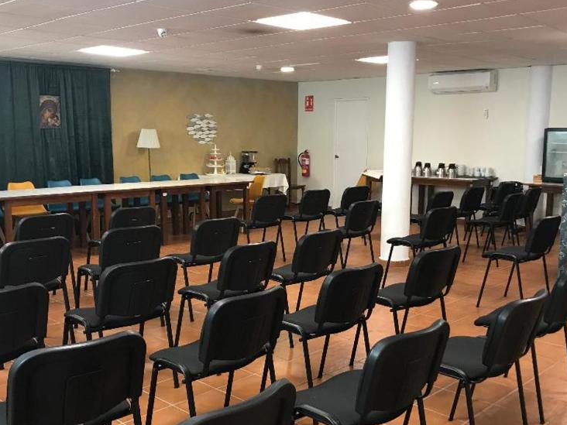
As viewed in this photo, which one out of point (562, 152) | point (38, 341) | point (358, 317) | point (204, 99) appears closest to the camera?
point (38, 341)

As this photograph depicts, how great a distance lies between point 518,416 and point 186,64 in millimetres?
8275

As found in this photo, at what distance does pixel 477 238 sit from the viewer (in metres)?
9.27

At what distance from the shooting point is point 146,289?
3.76m

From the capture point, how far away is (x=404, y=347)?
2400 mm

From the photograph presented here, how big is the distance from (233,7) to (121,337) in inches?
160

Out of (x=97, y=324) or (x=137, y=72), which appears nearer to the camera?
(x=97, y=324)

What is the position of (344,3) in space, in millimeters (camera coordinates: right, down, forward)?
(514, -1763, 5556)

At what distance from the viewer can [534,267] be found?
25.5 feet

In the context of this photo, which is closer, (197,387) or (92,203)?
(197,387)

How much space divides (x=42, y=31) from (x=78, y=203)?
8.52 feet

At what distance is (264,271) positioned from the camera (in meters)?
4.60

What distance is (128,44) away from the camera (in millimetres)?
8209

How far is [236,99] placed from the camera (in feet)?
42.8

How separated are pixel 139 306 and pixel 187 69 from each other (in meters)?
8.16

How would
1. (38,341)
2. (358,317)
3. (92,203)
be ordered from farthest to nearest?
1. (92,203)
2. (358,317)
3. (38,341)

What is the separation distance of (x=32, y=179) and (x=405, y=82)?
5.89 m

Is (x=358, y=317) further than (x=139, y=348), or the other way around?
(x=358, y=317)

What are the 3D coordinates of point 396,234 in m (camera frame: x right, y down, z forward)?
(1.42, 0.28, 8.10)

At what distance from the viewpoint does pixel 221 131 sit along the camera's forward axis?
1280cm

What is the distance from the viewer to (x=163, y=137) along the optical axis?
11.9 m

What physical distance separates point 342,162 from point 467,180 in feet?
10.9

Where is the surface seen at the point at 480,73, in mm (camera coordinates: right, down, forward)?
(3325, -2347, 11044)
